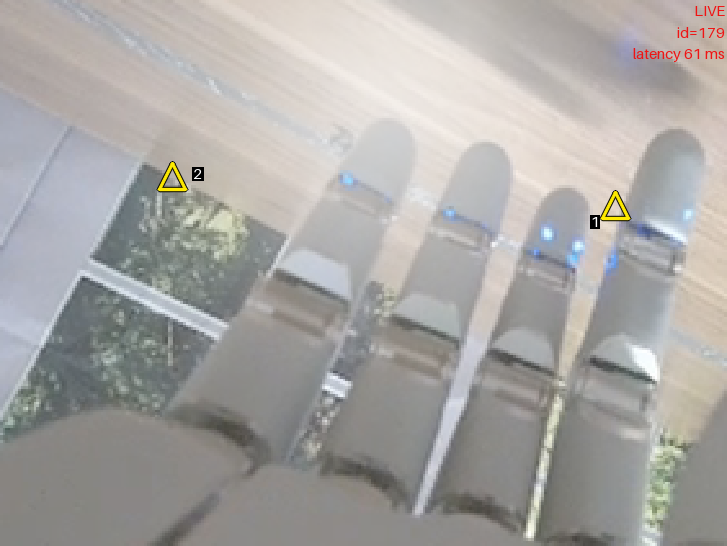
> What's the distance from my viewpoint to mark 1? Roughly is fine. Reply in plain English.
Mark 1 lies at roughly 9 in from the camera.
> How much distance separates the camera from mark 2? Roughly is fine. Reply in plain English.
The depth at mark 2 is 23 in.
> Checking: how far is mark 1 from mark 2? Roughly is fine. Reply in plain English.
distance from mark 1 to mark 2 is roughly 16 in
